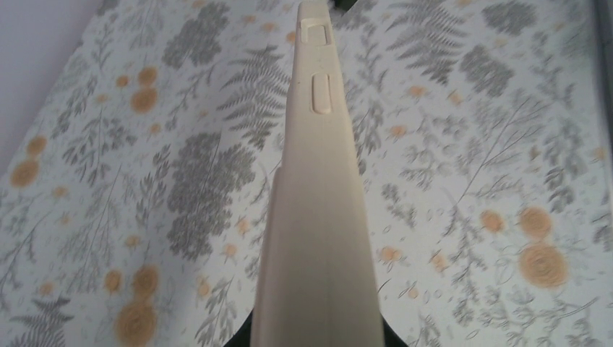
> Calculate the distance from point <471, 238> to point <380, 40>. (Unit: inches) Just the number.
10.4
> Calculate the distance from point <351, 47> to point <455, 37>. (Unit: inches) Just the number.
5.1
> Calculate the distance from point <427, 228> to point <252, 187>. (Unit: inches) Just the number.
7.5
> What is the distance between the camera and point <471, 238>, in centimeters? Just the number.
30.4
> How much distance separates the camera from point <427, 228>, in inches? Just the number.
12.3
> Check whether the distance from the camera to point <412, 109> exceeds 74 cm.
No.
